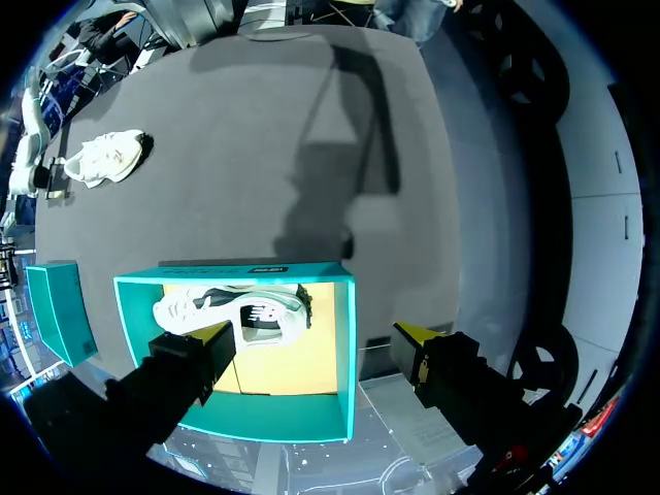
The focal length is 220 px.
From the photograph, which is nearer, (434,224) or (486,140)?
(434,224)

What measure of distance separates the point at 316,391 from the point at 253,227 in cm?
35.7

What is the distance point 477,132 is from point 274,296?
0.873 metres

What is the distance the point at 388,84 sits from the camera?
0.376 m

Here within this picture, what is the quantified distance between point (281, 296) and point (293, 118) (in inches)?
12.85

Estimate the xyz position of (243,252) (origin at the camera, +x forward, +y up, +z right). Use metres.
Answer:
(0.374, -0.010, -0.142)

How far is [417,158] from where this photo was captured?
1.280 feet

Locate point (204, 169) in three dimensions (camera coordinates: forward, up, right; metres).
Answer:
(0.361, 0.150, -0.229)

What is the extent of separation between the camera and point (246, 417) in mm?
310

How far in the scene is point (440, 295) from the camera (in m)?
0.408

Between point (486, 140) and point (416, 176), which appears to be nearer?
point (416, 176)

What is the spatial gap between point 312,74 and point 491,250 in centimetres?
76.7

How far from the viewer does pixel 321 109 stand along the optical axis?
1.215ft

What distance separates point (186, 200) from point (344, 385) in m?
0.439

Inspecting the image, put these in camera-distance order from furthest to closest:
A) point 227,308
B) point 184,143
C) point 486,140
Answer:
1. point 486,140
2. point 184,143
3. point 227,308

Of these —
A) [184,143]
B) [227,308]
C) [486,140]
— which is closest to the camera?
[227,308]

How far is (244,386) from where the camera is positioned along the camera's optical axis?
37.7 centimetres

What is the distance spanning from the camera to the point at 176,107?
0.344 m

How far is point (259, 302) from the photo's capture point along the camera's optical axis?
0.941 feet

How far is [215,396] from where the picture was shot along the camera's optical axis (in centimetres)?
35.4

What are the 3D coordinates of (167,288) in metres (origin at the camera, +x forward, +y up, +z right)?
(0.361, -0.085, -0.320)

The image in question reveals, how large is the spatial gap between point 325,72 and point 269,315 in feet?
1.632

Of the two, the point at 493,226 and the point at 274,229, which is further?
the point at 493,226
